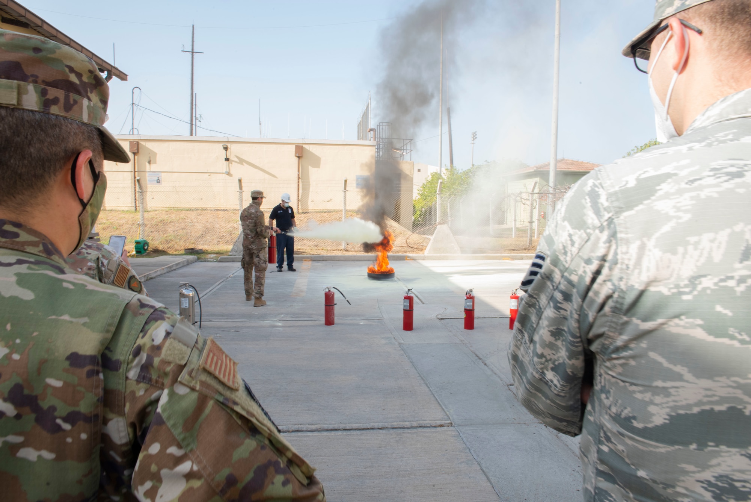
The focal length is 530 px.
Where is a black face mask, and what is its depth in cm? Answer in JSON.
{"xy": [91, 204], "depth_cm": 69.4}
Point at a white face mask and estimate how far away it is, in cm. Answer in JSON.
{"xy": [657, 104], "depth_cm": 80.4}
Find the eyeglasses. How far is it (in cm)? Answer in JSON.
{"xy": [647, 40], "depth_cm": 80.2}
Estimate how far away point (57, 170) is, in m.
0.653
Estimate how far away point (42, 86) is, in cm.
63.6
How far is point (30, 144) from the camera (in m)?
0.634
